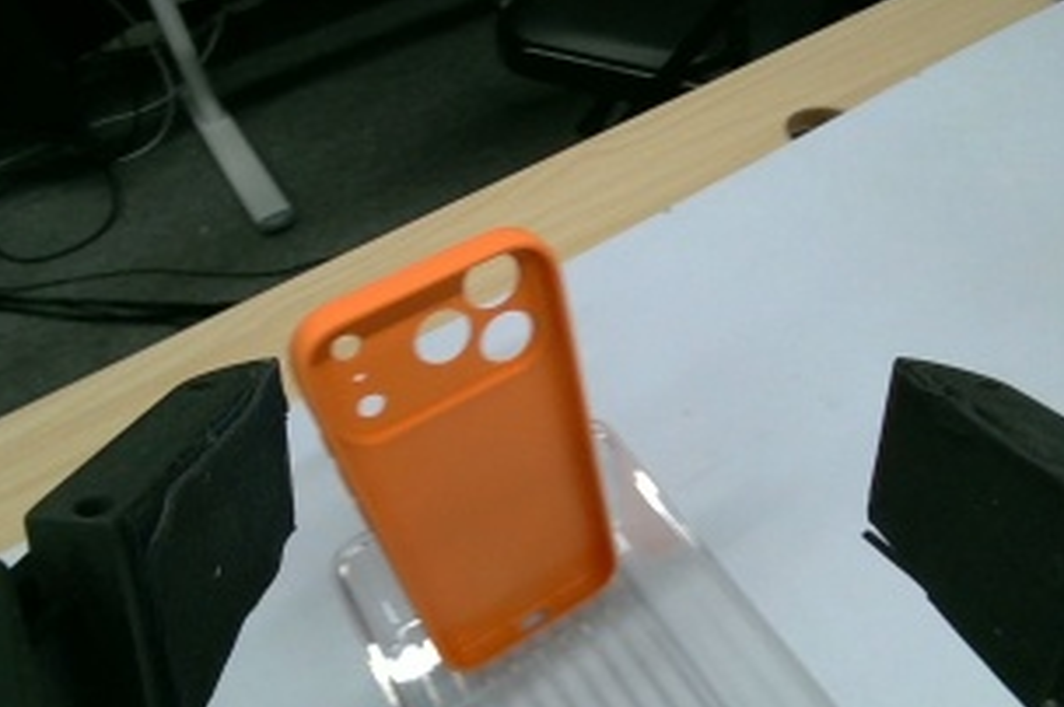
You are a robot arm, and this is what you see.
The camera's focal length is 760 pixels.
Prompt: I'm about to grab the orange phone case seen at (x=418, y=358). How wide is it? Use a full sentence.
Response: The physical width of the orange phone case seen at (x=418, y=358) comes out to 7.3 centimeters.

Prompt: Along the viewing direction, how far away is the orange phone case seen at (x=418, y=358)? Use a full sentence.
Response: From the lens, the orange phone case seen at (x=418, y=358) is about 20.7 centimeters away.

